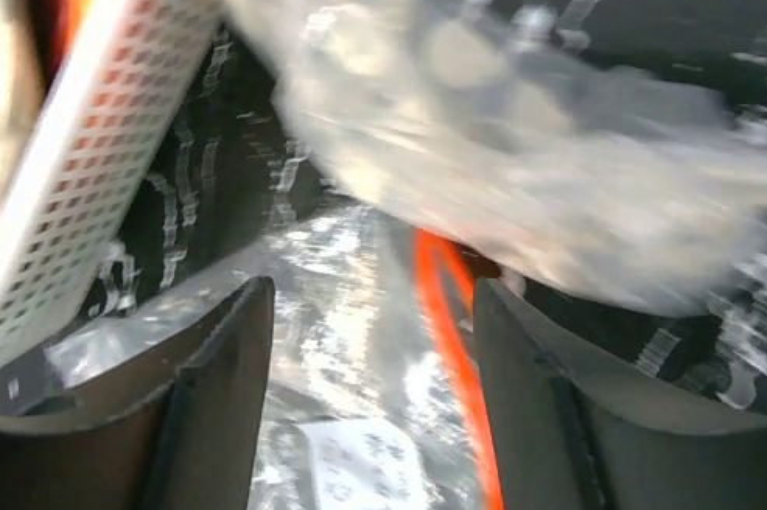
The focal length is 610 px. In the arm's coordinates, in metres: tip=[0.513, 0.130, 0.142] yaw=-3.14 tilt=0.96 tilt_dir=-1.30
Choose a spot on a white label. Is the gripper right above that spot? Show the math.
White label: at (371, 495)
Spot straight below the gripper: (472, 265)
Error right in the image ≈ -0.055 m
Error up in the image ≈ -0.112 m
Image right, in the arm's axes = (cos(yaw), sin(yaw)) = (cos(-3.14), sin(-3.14)) = (-1.000, -0.002)
Image up, in the arm's axes = (-sin(yaw), cos(yaw)) = (0.002, -1.000)
Move = error right × image right + error up × image up = -0.055 × (-1.000, -0.002) + (-0.112) × (0.002, -1.000) = (0.055, 0.112) m
Goal = tip + move = (0.513, 0.130) + (0.055, 0.112) = (0.568, 0.242) m
Length of the move = √(0.055² + 0.112²) = 0.125 m
Lined up (within 0.02 m)? 0.125 ≥ 0.02, so no
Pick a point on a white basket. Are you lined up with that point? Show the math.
White basket: at (147, 33)
Spot straight below the gripper: (472, 265)
Error right in the image ≈ -0.115 m
Error up in the image ≈ 0.093 m
Image right, in the arm's axes = (cos(yaw), sin(yaw)) = (cos(-3.14), sin(-3.14)) = (-1.000, -0.002)
Image up, in the arm's axes = (-sin(yaw), cos(yaw)) = (0.002, -1.000)
Move = error right × image right + error up × image up = -0.115 × (-1.000, -0.002) + 0.093 × (0.002, -1.000) = (0.115, -0.093) m
Goal = tip + move = (0.513, 0.130) + (0.115, -0.093) = (0.628, 0.037) m
Length of the move = √(0.115² + (-0.093)²) = 0.148 m
Lined up (within 0.02 m)? 0.148 ≥ 0.02, so no
